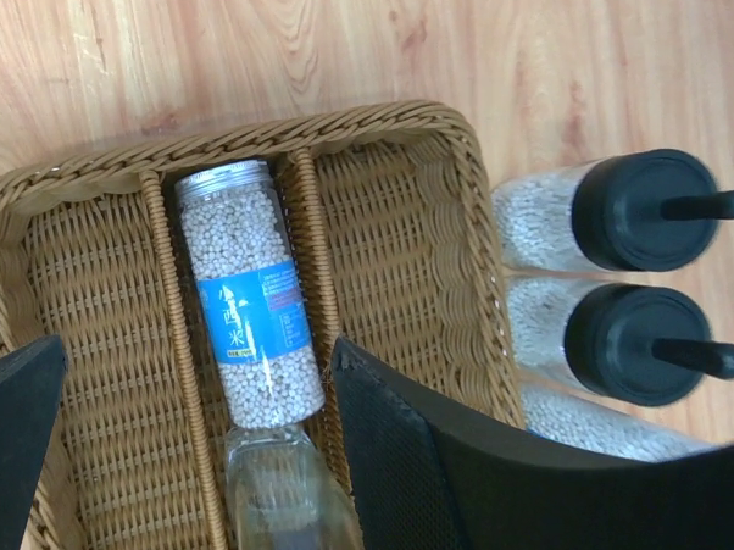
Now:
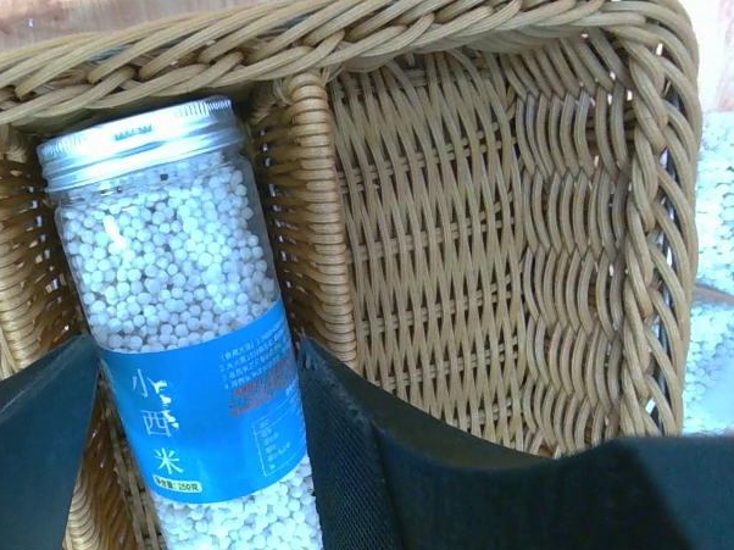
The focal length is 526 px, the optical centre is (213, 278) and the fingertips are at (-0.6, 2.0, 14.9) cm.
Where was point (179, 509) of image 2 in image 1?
[240, 372]
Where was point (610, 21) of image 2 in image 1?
[436, 126]
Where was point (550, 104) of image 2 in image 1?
[428, 167]
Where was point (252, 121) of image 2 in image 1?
[275, 176]
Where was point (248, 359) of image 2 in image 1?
[277, 281]
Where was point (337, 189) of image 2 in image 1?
[321, 212]
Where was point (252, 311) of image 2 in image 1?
[277, 264]
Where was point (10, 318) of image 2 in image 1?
[168, 276]
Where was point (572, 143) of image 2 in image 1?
[439, 186]
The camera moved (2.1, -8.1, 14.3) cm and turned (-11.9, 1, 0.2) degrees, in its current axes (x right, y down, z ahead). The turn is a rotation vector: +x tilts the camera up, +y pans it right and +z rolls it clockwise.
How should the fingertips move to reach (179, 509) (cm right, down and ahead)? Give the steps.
Same point in image 1: (240, 372)
Lens distortion: small
Without the rotation = (240, 372) rotated by (11.9, -1, -0.2) degrees = (231, 262)
Disparity in y = 262 − 509 = -247 px
Pixels from centre = 262 − 278 = -16 px
Depth = (focal length × move down − pixels from centre × move ahead) / disparity = (526 × (-8.1) − (-16) × 14.3) / (-247) = (-4260.6 − (-228.8)) / (-247) = -4031.8 / (-247) = 16.3 cm
Right of the camera = (x − centre x) × depth / focal length = (179 − 213) × 16.3 / 526 = -1.1 cm
Down from the camera = (y − centre y) × depth / focal length = (509 − 278) × 16.3 / 526 = 7.2 cm
Offset = (right, down, depth) − fingertips = (-1.1, 7.2, 16.3) − (-0.6, 2.0, 14.9) = (-0.5, 5.2, 1.4) cm
Between the fingers? no
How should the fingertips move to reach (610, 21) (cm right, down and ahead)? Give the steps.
Same point in image 1: (436, 126)
Lens distortion: small
Without the rotation = (436, 126) rotated by (11.9, -1, -0.2) degrees = (443, -1)
Disparity in x = 443 − 610 = -167 px
Pixels from centre = 443 − 213 = 230 px
Depth = (focal length × move right − pixels from centre × move ahead) / disparity = (526 × 2.1 − 230 × 14.3) / (-167) = (1104.6 − 3289) / (-167) = -2184.4 / (-167) = 13.1 cm
Right of the camera ≈ 10.0 cm
Down from the camera ≈ -6.5 cm
Offset = (right, down, depth) − fingertips = (10.0, -6.5, 13.1) − (-0.6, 2.0, 14.9) = (10.6, -8.5, -1.8) cm
Between the fingers? no
